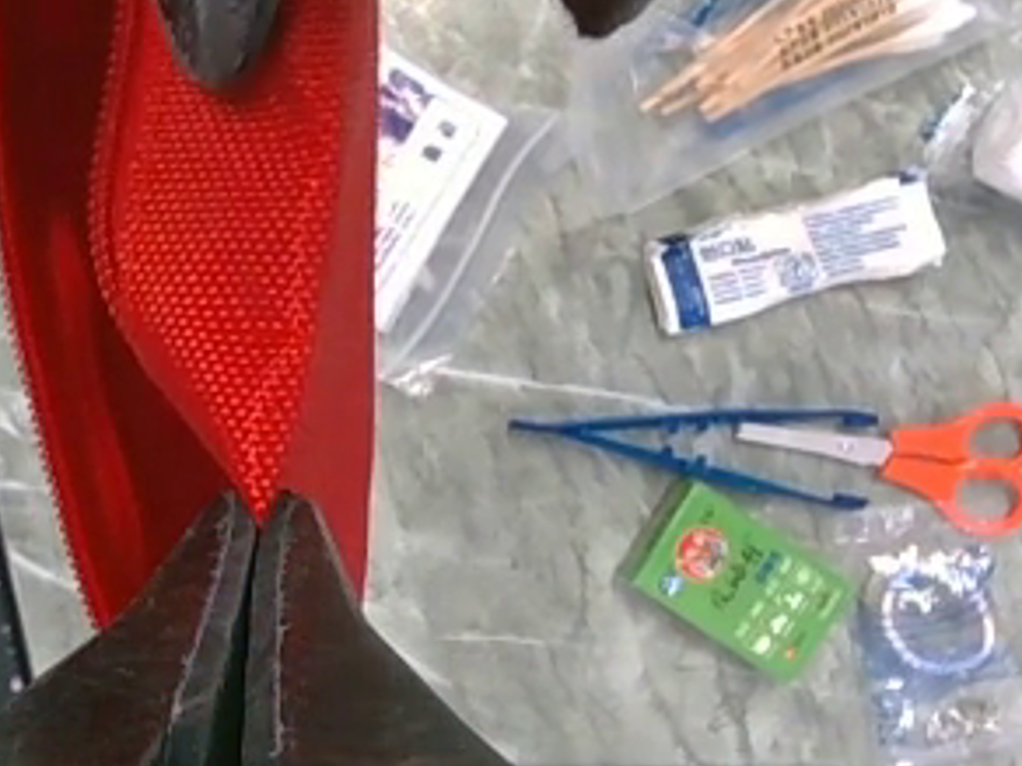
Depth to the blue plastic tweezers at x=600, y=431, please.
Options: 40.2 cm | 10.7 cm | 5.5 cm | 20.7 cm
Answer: 40.2 cm
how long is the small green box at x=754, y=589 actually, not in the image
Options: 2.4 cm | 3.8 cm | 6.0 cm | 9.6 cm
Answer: 6.0 cm
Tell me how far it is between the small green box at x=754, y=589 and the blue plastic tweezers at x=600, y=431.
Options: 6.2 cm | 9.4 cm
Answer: 6.2 cm
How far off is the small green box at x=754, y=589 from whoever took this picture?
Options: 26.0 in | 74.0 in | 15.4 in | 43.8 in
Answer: 15.4 in
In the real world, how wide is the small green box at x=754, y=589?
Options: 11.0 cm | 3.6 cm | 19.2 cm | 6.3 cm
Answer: 3.6 cm
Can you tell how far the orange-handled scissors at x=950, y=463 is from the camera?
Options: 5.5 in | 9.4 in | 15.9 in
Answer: 15.9 in
